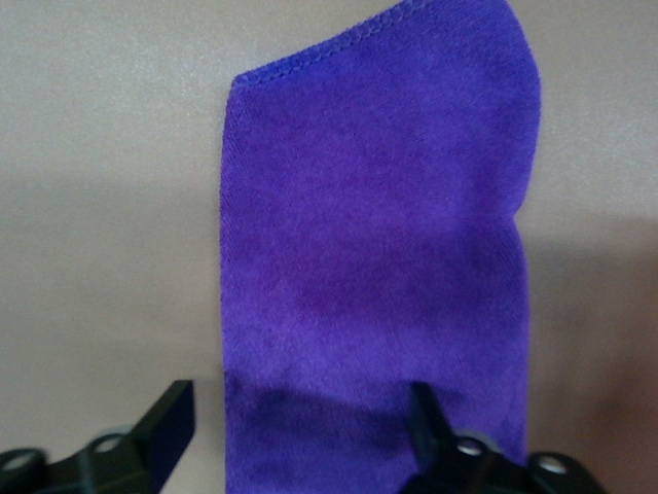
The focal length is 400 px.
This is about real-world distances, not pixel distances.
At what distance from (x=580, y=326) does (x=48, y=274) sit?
0.735 ft

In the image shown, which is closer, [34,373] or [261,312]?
[261,312]

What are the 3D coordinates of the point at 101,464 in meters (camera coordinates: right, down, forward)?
(-0.058, 0.054, 0.099)

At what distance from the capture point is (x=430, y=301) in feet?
0.485

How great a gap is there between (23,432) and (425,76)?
0.769 feet

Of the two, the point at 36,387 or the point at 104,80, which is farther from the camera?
the point at 36,387

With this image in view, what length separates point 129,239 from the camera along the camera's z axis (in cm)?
16.4

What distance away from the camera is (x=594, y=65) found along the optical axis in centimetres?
14.4

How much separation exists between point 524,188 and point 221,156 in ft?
0.382

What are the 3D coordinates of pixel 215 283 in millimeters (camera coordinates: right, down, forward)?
(-48, 15, 166)

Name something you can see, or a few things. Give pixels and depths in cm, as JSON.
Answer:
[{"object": "cloth", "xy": [380, 277], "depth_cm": 14.9}]

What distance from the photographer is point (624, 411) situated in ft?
0.548

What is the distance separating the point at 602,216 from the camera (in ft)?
0.504

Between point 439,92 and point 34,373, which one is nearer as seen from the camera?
point 439,92

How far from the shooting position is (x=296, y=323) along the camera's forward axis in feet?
0.501

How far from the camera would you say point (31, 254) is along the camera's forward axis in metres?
0.168

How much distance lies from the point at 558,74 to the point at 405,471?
6.36 inches

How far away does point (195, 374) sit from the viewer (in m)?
0.174
